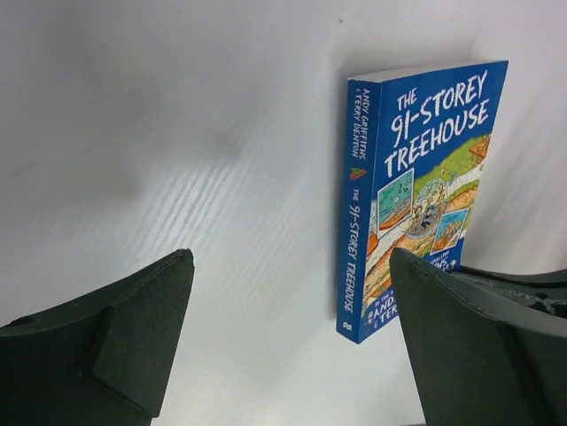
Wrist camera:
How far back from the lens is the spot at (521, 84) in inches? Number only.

11.9

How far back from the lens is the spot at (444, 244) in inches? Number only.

11.5

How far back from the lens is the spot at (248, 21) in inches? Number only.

6.3

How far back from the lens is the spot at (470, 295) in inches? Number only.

3.6

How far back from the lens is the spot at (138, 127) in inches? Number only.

6.1

